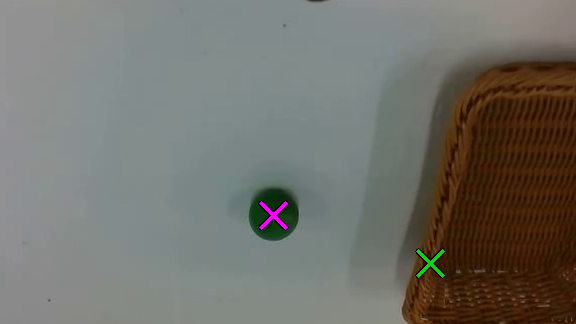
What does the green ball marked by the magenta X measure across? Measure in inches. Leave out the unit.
1.7
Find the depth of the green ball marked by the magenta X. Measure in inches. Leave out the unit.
20.9
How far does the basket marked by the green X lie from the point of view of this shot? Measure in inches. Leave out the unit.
20.9
